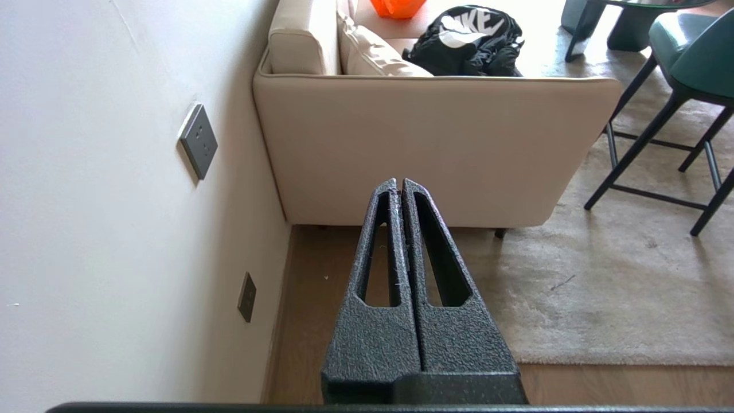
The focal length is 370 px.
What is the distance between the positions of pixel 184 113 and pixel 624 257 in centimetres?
144.0

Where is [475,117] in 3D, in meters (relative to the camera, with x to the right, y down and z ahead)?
(0.258, -0.223, 0.876)

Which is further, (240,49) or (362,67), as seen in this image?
(362,67)

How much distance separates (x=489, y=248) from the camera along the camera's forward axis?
1.33m

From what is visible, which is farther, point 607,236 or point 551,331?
point 607,236

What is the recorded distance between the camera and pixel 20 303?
27.9 cm

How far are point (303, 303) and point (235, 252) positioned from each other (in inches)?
19.95

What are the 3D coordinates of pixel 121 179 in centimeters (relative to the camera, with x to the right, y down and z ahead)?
(-25.6, -3.6, 39.2)

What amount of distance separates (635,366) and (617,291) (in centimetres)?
24.0

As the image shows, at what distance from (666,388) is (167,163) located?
136.0 centimetres

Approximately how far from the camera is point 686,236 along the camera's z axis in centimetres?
137.0

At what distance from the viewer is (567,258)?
1306 millimetres

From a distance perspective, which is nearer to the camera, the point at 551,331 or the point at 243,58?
the point at 243,58

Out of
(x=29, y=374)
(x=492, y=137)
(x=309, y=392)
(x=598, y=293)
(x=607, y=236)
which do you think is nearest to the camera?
(x=29, y=374)

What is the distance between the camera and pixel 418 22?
1.57 metres

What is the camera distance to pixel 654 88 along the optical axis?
1.97m

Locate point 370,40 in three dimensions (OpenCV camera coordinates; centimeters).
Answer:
(1.4, -48.2, 104.1)

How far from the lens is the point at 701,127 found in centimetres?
177.2

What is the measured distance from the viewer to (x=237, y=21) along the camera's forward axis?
0.73 m

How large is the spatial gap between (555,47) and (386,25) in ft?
4.51

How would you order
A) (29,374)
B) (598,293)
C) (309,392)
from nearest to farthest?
1. (29,374)
2. (309,392)
3. (598,293)

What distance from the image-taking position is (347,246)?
1343 millimetres

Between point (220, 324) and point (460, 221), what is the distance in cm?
78.1
